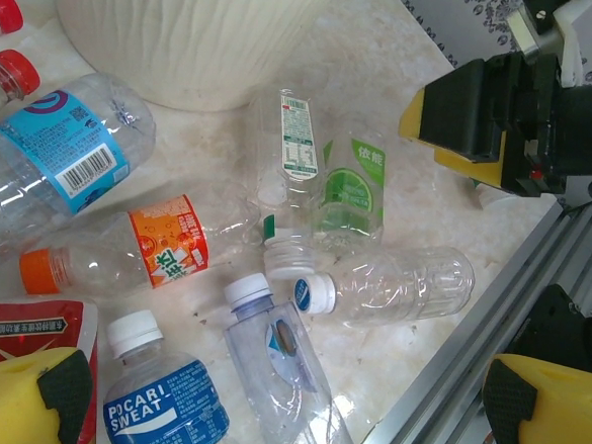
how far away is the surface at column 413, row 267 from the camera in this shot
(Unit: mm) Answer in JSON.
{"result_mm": 332}

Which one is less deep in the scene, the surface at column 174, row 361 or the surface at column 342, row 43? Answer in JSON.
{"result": "surface at column 174, row 361"}

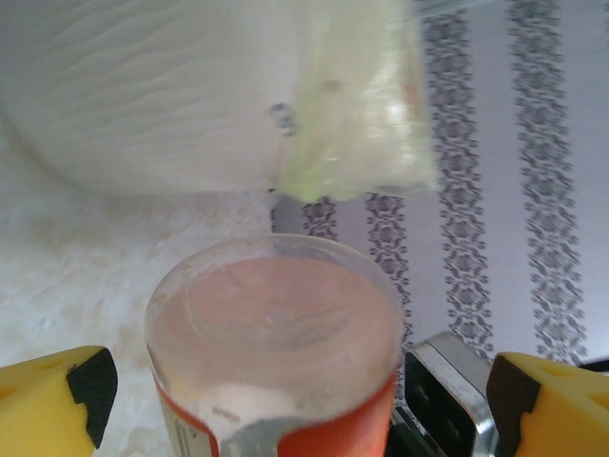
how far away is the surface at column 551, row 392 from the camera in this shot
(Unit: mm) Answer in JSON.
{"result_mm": 73}

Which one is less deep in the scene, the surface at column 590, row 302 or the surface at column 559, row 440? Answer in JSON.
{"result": "surface at column 559, row 440"}

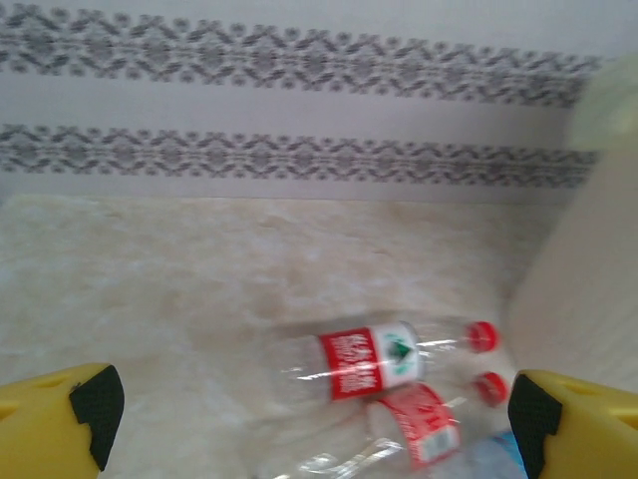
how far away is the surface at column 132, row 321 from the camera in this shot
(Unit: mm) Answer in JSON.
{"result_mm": 415}

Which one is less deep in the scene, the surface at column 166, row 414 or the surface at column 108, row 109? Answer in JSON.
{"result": "surface at column 166, row 414"}

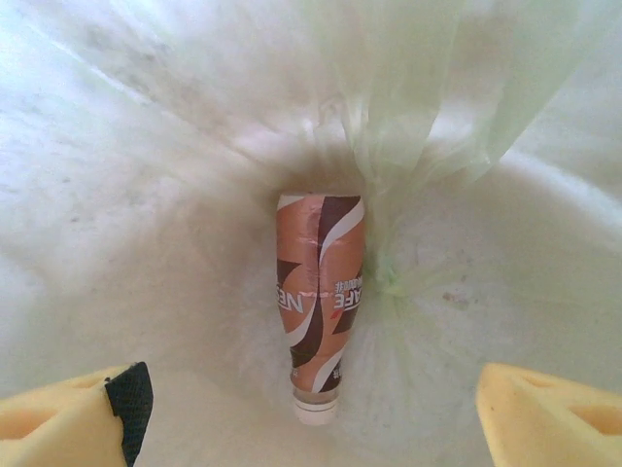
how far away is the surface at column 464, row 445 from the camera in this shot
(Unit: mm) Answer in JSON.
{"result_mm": 280}

